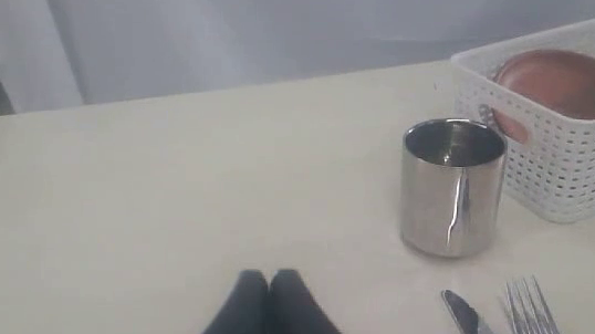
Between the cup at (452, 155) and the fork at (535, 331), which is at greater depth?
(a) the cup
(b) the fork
a
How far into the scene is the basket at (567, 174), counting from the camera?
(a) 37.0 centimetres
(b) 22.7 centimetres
a
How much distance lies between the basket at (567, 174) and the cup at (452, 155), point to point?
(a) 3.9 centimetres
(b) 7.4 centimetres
b
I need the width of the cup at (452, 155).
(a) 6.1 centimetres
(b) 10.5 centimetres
a
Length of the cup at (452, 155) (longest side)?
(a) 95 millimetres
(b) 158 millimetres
a
